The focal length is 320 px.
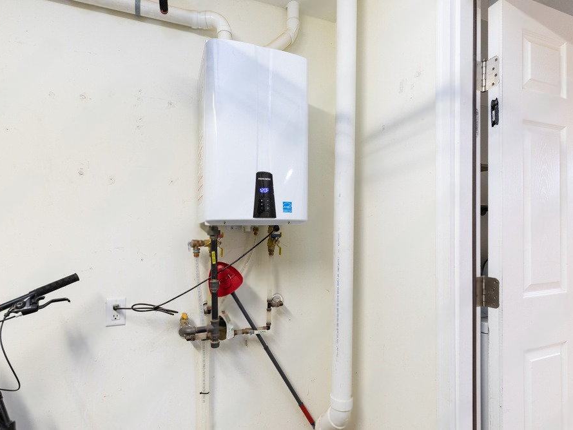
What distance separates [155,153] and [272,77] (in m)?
0.56

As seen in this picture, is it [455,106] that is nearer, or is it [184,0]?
[455,106]

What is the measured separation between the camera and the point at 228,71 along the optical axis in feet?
3.46

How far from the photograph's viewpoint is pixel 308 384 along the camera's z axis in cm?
147

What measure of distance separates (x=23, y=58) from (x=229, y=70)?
0.76m

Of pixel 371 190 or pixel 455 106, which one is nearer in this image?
pixel 455 106

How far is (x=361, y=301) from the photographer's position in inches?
52.6

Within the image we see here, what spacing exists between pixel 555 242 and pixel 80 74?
1.77 metres

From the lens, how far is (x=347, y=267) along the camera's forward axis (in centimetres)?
124

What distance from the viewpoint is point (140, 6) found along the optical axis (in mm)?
1198

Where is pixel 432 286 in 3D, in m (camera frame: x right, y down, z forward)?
(0.46, 0.22, 1.01)

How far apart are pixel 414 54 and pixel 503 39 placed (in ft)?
0.81

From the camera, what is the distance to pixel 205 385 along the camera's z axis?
1.26 meters

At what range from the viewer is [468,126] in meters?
0.98

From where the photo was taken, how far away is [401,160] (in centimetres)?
115

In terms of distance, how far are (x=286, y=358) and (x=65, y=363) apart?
868 millimetres

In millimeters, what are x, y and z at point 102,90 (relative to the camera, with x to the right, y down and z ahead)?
(-710, -481, 1192)

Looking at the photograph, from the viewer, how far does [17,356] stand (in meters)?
1.06

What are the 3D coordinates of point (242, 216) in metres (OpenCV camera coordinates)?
(-0.15, 0.00, 1.04)

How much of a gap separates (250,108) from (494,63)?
0.77 m

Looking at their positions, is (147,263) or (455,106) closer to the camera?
(455,106)
